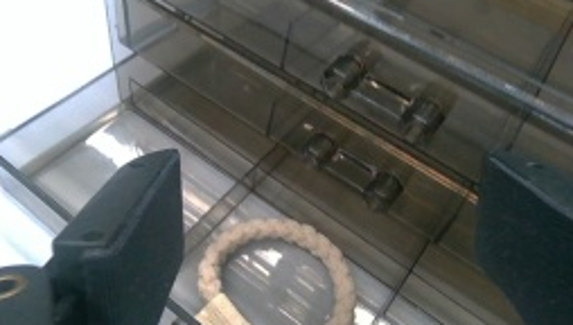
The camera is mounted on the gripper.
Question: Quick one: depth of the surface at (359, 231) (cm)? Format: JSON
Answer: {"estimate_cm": 18.8}

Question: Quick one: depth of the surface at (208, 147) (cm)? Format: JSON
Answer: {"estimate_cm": 22.1}

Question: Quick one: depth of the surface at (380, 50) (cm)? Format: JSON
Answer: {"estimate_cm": 13.4}

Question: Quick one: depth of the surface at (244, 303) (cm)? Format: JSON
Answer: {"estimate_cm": 18.0}

